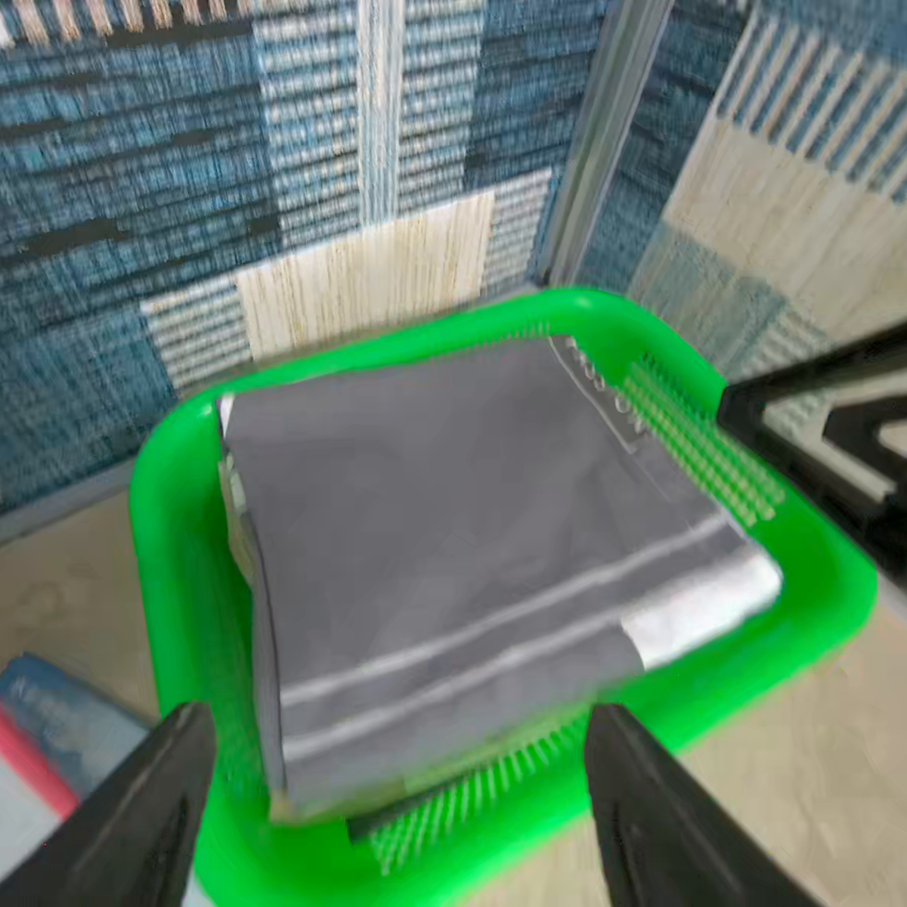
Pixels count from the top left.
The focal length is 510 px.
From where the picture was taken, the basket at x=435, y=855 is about 20.1 cm away.
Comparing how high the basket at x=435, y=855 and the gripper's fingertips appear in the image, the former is lower.
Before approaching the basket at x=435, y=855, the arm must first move 1.2 cm to the right and 14.0 cm down.
